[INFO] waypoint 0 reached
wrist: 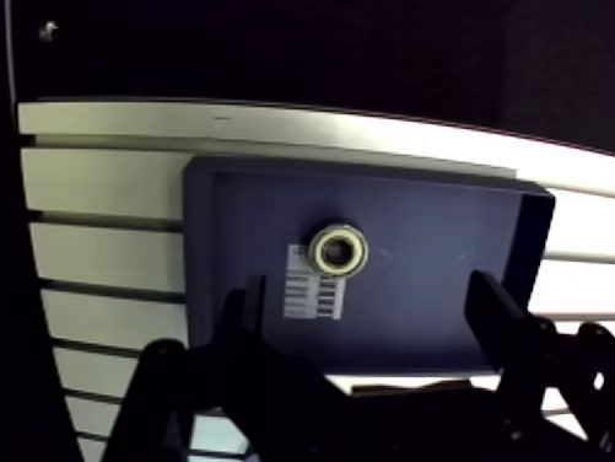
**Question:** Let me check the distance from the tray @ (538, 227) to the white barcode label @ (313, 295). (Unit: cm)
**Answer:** 14.5

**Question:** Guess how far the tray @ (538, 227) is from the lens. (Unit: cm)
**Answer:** 26.0

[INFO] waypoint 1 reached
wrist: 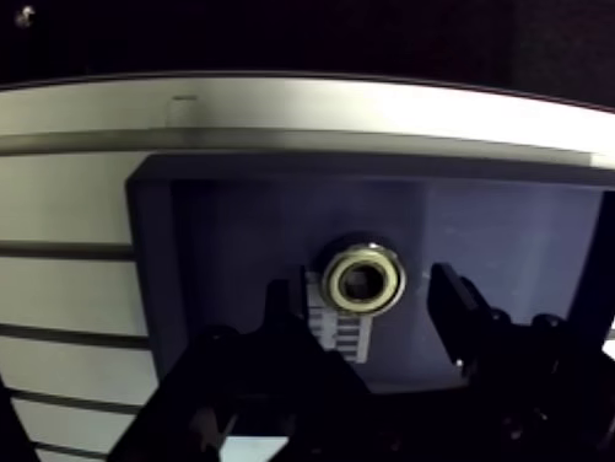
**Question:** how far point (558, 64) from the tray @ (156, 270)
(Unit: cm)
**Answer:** 18.1

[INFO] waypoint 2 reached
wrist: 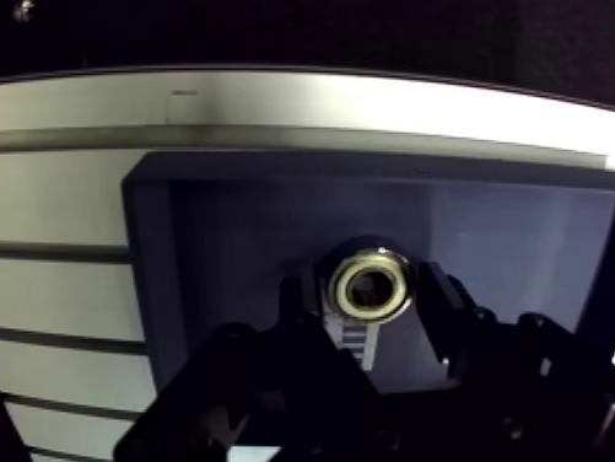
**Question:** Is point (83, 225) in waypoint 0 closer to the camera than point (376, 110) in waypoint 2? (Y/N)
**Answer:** N

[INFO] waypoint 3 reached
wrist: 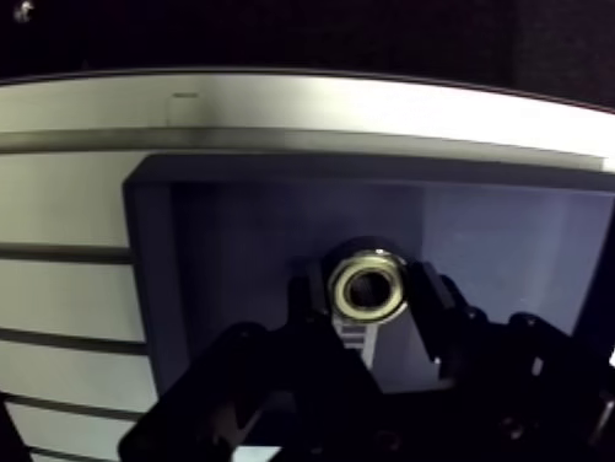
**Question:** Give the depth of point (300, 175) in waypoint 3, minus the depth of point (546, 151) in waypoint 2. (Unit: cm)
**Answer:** -3.1

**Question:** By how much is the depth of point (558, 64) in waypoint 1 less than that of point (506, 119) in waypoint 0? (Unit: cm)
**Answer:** 9.1

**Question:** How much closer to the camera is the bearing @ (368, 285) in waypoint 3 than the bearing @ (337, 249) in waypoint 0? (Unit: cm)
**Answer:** 9.1

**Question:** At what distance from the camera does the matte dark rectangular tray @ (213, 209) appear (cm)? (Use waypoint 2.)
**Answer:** 17.0

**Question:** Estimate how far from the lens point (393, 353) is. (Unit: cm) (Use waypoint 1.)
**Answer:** 21.5

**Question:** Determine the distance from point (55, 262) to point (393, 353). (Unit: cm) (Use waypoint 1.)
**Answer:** 16.4

